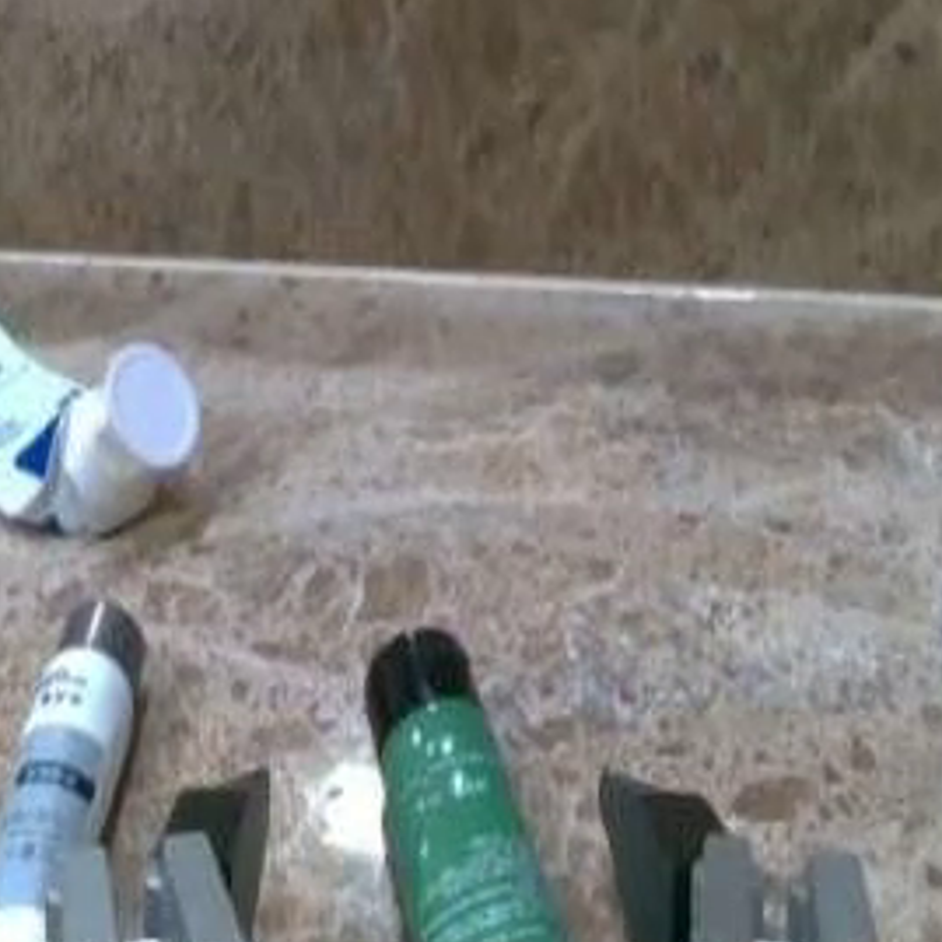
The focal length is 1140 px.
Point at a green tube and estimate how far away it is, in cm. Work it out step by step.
Location: (460, 852)
Edge pixels: (386, 824), (506, 784)
Size in pixels = √((506 − 386)² + (824 − 784)²) = 126 px
True size ≈ 2.4 cm
Distance from the camera = focal length × true size / size in pixels = 1140 × 2.4 / 126 = 21.7 cm
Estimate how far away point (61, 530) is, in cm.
33.0
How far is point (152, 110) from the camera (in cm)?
40.8
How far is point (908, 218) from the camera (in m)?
0.337
